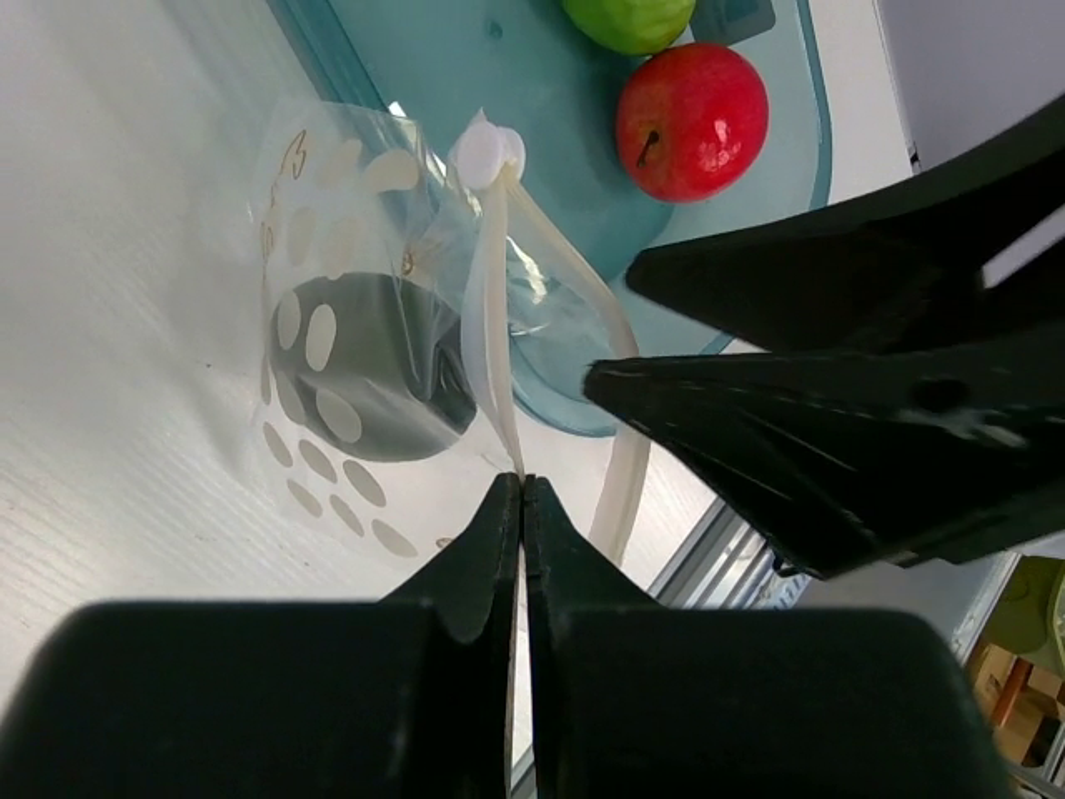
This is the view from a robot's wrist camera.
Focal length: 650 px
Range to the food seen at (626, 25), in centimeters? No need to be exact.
30

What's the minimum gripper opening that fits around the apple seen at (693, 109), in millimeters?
78

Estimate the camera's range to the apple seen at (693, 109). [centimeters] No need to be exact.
32

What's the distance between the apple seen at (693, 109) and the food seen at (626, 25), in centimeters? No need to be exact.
5

